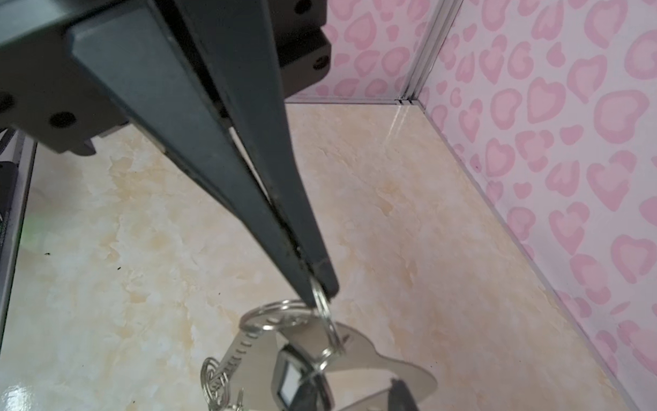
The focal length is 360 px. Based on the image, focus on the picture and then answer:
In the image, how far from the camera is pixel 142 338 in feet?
1.32

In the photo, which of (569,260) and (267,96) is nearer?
(267,96)

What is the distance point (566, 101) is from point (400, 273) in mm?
376

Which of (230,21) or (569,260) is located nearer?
(230,21)

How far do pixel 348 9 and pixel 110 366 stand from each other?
66.5 cm

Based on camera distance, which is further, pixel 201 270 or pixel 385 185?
pixel 385 185

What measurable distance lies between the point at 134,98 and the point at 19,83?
2.9 cm

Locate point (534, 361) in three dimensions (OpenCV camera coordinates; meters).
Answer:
(0.288, 0.204, 0.492)

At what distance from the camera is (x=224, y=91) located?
87 millimetres

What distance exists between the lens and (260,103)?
0.09m

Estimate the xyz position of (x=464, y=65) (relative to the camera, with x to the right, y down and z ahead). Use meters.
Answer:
(0.292, -0.278, 0.743)

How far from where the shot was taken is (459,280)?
55.0cm

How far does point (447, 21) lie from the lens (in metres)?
0.76

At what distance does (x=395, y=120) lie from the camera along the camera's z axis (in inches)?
30.72

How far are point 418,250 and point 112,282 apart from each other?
1.354ft

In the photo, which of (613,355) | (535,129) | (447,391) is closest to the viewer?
(447,391)

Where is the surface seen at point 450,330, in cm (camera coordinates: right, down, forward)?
(16.9, 16.1, 49.2)

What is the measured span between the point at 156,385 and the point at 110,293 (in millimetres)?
114

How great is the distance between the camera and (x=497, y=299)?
21.39 inches

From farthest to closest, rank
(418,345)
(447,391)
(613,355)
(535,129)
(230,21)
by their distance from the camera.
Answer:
(535,129) → (613,355) → (418,345) → (447,391) → (230,21)

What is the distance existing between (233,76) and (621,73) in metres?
0.61

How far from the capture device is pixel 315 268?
0.305ft

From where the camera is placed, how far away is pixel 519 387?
46.5cm
